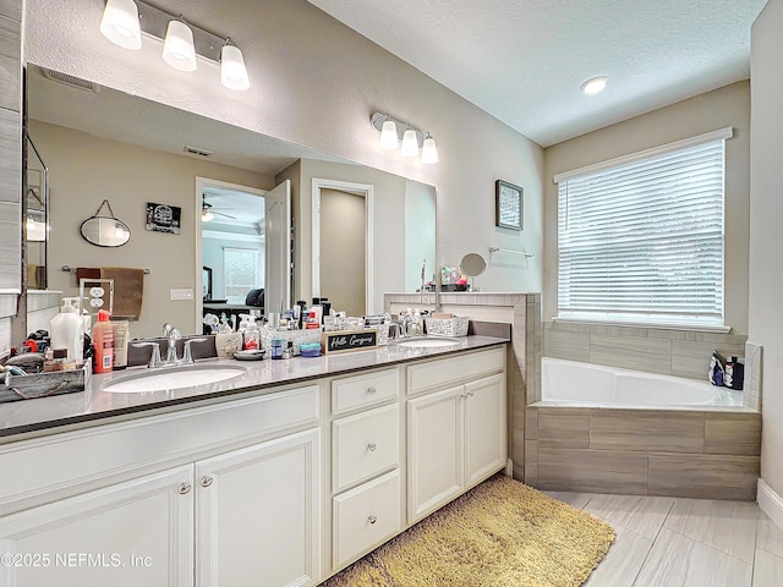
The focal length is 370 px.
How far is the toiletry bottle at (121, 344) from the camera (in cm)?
127.1
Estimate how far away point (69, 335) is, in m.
1.131
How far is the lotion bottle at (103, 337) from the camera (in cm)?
121.9
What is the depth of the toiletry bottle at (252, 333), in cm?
160.1
